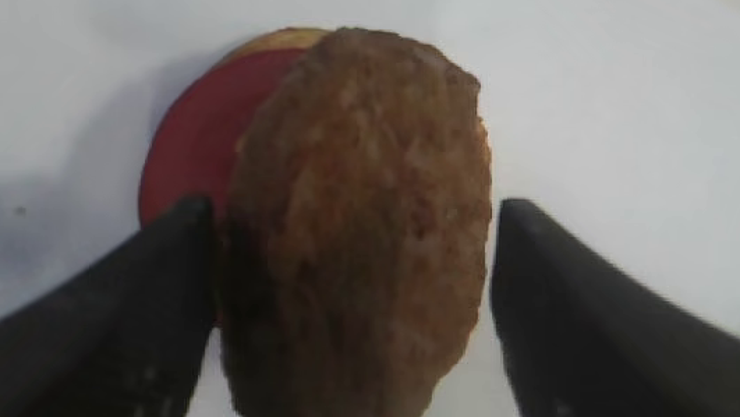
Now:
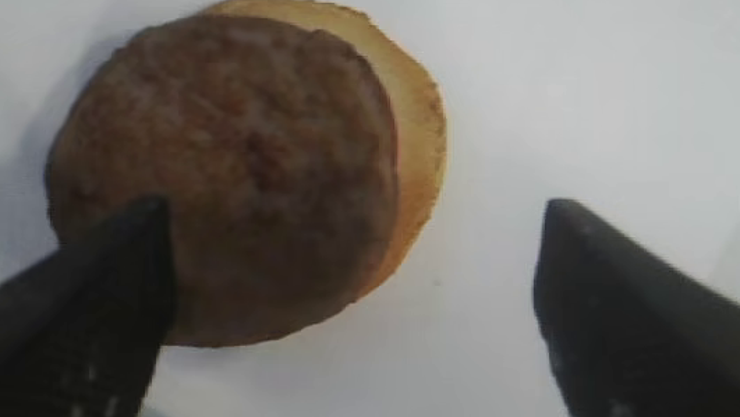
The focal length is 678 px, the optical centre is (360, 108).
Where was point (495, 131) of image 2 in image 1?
[528, 175]
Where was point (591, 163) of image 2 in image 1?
[621, 210]
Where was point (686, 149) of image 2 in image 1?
[711, 199]
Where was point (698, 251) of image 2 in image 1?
[724, 301]
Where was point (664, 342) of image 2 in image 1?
on the gripper
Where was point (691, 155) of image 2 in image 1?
[716, 205]
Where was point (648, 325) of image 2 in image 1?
on the gripper
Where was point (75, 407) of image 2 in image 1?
on the gripper
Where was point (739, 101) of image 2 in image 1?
out of view
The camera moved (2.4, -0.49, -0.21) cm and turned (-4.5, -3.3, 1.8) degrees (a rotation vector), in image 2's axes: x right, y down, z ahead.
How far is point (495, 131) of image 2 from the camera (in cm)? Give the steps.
Same point in image 1: (528, 175)
Lens distortion: small
Corrected for the turn = (528, 175) rotated by (4.5, 3.3, -1.8) degrees = (570, 116)
Parallax in x = 570 − 495 = 75 px
Pixels from centre = 570 − 360 = 210 px
Depth = (focal length × move right − pixels from centre × move ahead) ÷ parallax = (678 × 2.4 − 210 × (-0.21)) ÷ 75 = (1627.2 − (-44.1)) ÷ 75 = 1671.3 ÷ 75 = 22.3 cm
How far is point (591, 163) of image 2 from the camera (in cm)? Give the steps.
Same point in image 1: (621, 210)
Lens distortion: small
Corrected for the turn = (621, 210) rotated by (4.5, 3.3, -1.8) degrees = (667, 149)
Parallax in x = 667 − 591 = 76 px
Pixels from centre = 667 − 360 = 307 px
Depth = (focal length × move right − pixels from centre × move ahead) ÷ parallax = (678 × 2.4 − 307 × (-0.21)) ÷ 76 = (1627.2 − (-64.47)) ÷ 76 = 1691.67 ÷ 76 = 22.3 cm
